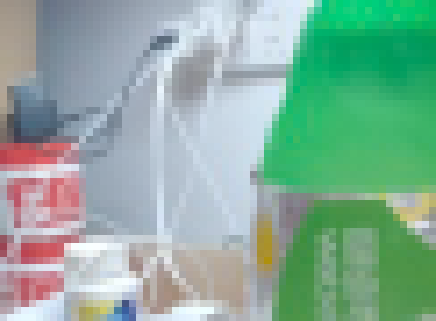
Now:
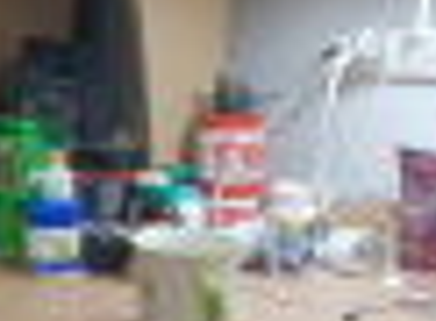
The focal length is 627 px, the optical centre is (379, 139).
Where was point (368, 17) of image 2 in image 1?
out of view
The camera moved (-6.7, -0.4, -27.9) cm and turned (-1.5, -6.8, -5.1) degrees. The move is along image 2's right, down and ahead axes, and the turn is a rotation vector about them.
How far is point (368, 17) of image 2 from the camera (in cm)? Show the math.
In image 1: out of view, so can't triangulate
Estimated depth ≈ 95.1 cm
